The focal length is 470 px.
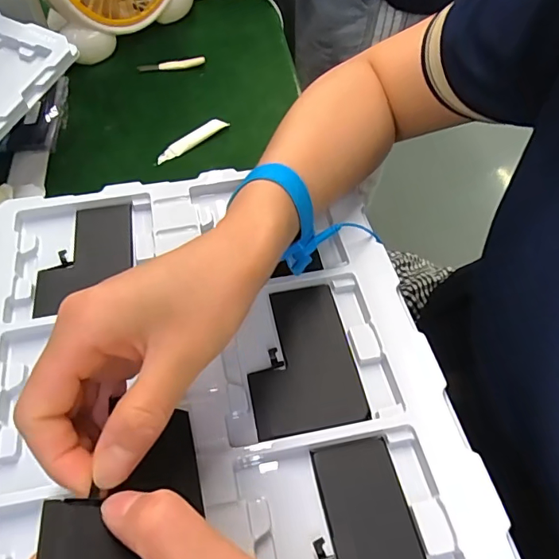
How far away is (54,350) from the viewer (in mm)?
178

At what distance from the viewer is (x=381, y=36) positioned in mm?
706

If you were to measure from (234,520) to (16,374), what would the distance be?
0.504 ft

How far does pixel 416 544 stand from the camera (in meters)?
0.247

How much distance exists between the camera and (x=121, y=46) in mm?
590

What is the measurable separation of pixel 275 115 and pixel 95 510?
0.481m

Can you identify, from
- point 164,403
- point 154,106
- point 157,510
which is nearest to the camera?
point 157,510

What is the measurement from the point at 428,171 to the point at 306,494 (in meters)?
0.571

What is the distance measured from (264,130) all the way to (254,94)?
6.7 centimetres

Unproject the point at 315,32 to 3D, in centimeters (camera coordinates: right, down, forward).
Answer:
(5.6, -39.1, 71.9)

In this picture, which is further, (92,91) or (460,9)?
(92,91)

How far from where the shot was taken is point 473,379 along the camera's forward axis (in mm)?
389

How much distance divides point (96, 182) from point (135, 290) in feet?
1.092

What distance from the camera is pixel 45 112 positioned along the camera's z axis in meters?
0.501

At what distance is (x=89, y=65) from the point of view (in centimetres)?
58.3

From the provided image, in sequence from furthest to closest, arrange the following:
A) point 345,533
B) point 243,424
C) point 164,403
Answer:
point 243,424 → point 345,533 → point 164,403

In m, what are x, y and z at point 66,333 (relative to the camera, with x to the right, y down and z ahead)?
(-0.083, 0.021, 0.178)

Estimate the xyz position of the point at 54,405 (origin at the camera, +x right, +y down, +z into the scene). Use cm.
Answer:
(-8.7, 4.8, 17.9)

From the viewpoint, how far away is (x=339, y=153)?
301 mm

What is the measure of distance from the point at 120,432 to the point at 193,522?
42 millimetres

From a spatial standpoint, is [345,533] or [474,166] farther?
[474,166]

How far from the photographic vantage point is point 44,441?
0.176 meters

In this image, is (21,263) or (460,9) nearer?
(460,9)
